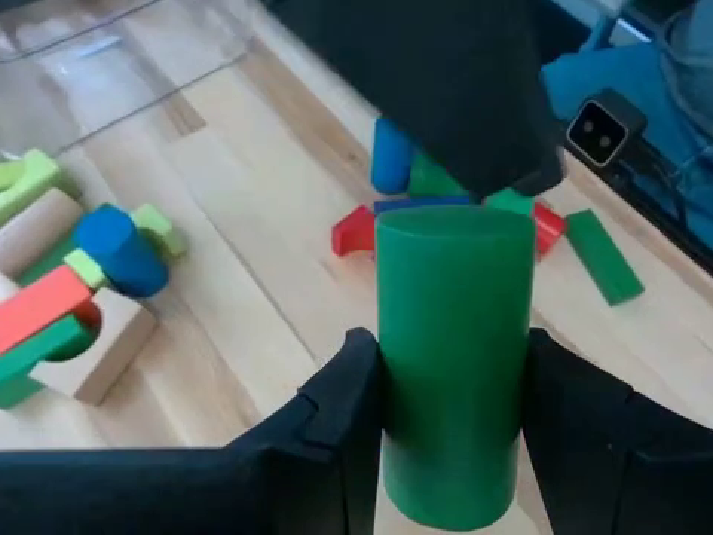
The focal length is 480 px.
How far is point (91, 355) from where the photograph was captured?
281mm

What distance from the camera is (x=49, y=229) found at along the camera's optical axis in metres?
0.327

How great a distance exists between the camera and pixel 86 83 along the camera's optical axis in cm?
41.9

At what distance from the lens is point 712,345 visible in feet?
1.033

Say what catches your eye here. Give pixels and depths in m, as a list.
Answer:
- green cylinder (453, 357): 0.079 m

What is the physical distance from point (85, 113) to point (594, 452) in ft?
1.460

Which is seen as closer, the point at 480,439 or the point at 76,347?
the point at 480,439

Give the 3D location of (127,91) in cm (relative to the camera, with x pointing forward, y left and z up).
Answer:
(41.6, 18.8, 14.5)

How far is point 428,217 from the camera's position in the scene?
0.292ft

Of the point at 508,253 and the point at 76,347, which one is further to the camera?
the point at 76,347

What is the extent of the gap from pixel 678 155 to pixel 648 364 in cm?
39.7

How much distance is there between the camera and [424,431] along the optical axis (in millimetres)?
86

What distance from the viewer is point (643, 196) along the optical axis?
372 millimetres

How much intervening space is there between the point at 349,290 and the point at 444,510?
24.5 centimetres

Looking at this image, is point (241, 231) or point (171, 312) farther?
point (241, 231)

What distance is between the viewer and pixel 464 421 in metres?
0.083

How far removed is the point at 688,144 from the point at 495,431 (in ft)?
2.155

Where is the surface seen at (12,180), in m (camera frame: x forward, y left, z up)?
(0.348, 0.232, 0.059)
